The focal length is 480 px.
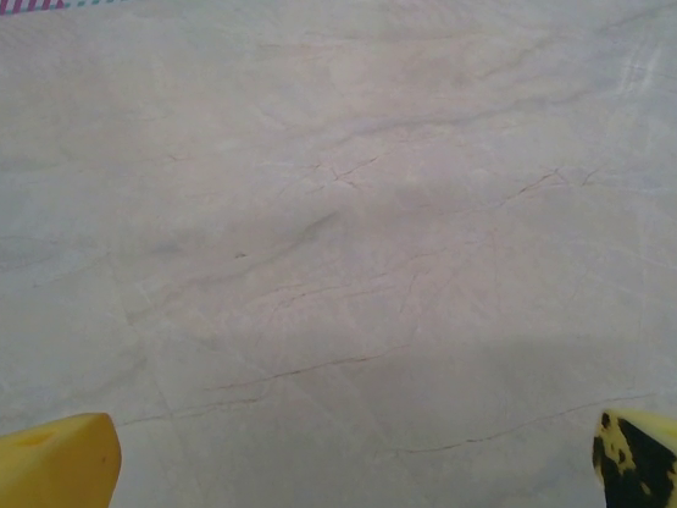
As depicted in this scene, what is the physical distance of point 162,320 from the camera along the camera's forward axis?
18.6 cm

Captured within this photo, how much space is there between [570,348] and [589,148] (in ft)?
0.354

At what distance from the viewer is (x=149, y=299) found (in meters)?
0.193

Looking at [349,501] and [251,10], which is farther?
[251,10]

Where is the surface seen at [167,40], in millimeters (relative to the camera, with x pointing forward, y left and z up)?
(324, 115, 144)

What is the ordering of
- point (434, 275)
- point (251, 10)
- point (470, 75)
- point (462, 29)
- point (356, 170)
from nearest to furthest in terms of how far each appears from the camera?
point (434, 275), point (356, 170), point (470, 75), point (462, 29), point (251, 10)

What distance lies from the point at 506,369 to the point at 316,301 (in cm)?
7.3

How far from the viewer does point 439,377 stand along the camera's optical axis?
6.34 inches

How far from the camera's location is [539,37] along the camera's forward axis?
0.931 ft

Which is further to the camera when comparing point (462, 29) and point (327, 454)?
point (462, 29)

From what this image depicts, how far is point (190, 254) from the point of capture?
0.674 feet

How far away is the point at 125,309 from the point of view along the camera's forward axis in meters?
0.192

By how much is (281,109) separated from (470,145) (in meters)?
0.104

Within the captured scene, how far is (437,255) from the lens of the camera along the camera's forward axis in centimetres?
19.2

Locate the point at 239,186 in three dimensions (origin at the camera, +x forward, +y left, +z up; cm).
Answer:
(22.9, 4.7, 3.2)

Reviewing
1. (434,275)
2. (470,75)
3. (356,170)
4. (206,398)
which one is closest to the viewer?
(206,398)

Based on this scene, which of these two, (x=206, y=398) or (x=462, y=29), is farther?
(x=462, y=29)

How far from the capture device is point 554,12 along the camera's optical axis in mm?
299

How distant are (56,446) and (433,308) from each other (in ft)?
0.425

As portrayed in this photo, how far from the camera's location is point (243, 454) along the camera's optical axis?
15.2cm

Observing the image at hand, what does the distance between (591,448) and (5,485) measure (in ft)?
0.481

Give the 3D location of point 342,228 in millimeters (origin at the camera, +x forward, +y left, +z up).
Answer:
(206, -2, 11)
